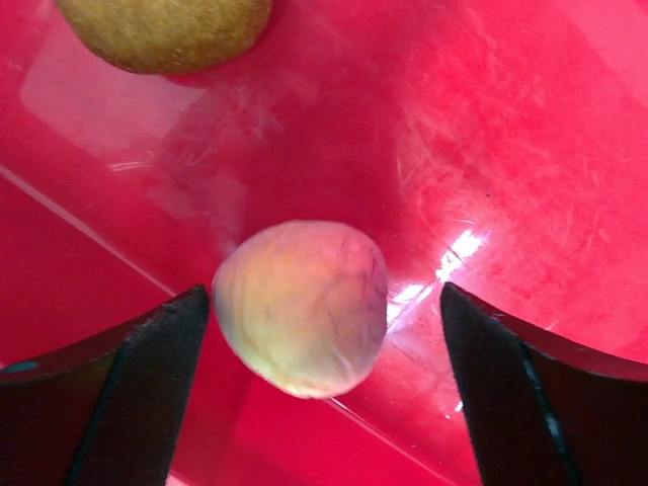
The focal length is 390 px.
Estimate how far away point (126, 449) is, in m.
0.09
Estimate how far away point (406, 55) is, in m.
0.15
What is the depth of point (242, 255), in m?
0.14
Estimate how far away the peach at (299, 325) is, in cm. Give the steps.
Physical size ≈ 6.2 cm
Edges: (299, 221), (299, 397)
Size in the image = 397 - 221 = 176 px
Depth = focal length × physical size / size in the image = 390 × 6.2 / 176 = 13.7 cm
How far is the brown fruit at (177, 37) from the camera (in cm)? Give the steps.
Physical size ≈ 5.5 cm
Edges: (78, 37), (258, 37)
Size in the image = 258 - 78 = 180 px
Depth = focal length × physical size / size in the image = 390 × 5.5 / 180 = 11.9 cm
